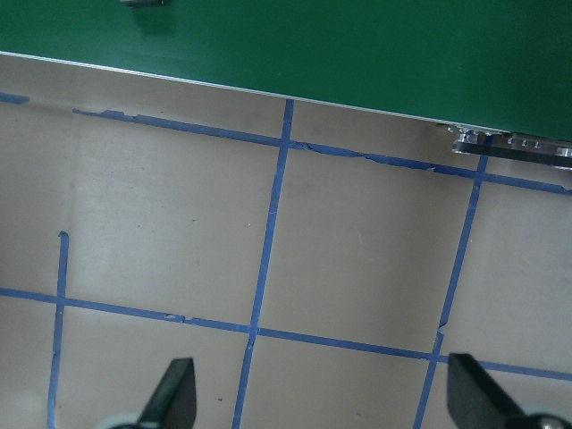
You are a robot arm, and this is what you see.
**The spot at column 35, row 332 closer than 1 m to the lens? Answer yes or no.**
yes

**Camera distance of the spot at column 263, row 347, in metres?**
0.541 m

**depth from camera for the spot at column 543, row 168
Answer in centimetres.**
50.0 cm

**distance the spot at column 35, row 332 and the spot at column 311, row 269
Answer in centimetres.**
36.6 cm

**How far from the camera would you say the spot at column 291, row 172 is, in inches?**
19.7 in

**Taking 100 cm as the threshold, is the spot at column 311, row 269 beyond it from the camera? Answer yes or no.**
no

